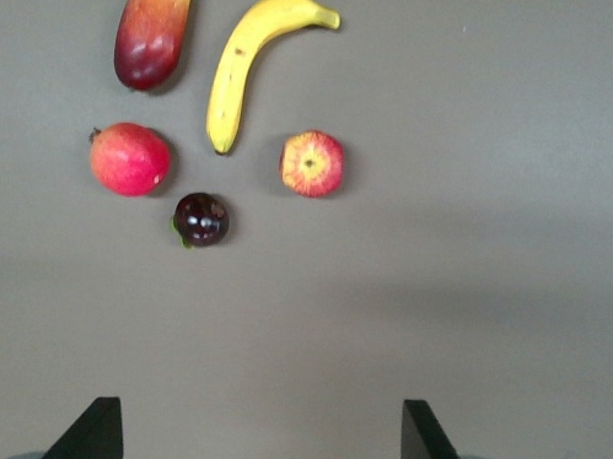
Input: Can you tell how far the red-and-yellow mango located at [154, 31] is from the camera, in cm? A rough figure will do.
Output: 47 cm, roughly.
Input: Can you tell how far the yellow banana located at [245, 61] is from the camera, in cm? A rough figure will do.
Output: 50 cm, roughly.
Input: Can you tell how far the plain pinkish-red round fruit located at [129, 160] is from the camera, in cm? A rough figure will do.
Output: 48 cm, roughly.
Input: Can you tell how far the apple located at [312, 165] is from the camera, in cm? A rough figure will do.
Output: 48 cm, roughly.
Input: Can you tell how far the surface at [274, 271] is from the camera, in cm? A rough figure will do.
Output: 56 cm, roughly.
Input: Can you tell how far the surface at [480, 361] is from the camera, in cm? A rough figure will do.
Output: 57 cm, roughly.
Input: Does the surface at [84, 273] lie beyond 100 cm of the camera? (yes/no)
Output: No
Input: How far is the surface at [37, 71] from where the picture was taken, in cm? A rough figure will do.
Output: Depth: 53 cm.
